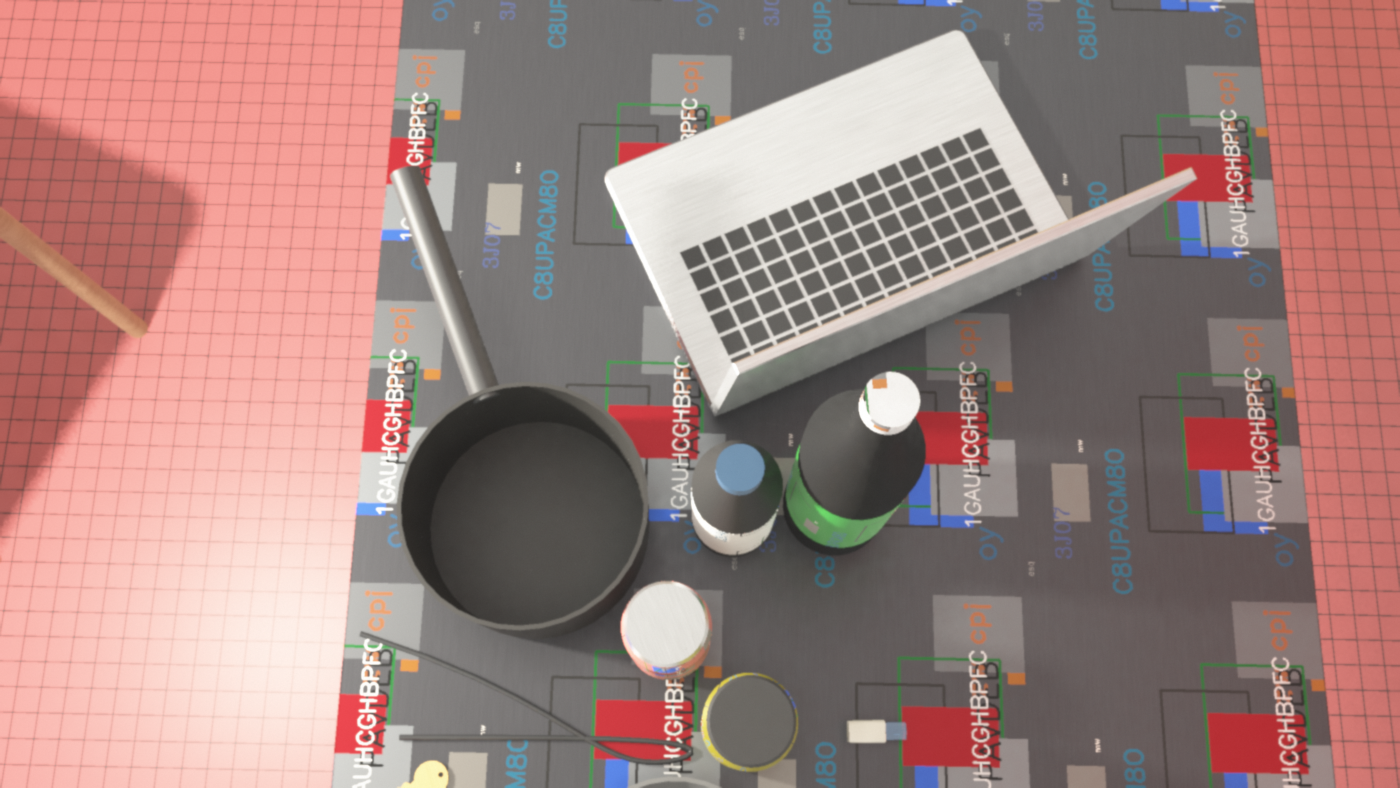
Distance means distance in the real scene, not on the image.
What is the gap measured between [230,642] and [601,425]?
3.594 ft

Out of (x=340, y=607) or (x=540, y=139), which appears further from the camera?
(x=340, y=607)

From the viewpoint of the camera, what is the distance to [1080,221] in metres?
0.828

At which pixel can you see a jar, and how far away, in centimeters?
(667,630), 85.7 centimeters

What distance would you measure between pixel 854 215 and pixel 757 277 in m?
0.093

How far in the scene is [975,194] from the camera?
1.041 m

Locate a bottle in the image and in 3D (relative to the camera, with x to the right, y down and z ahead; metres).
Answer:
(735, 497), at (0.022, 0.065, 0.833)

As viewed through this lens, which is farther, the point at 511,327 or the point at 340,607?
the point at 340,607

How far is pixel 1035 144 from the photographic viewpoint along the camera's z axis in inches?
41.99

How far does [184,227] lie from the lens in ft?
6.510

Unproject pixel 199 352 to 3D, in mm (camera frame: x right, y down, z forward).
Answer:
(-733, -61, 1932)

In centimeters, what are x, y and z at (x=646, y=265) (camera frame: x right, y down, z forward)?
(-4.2, -10.0, 102.6)

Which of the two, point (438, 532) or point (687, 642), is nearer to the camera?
point (687, 642)

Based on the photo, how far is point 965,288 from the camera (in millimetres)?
880

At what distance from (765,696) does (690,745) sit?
147mm

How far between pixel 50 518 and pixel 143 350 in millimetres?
269

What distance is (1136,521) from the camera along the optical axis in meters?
0.985

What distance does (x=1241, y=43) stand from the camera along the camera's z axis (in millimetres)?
1092

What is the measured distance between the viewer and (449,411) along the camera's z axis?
35.70 inches
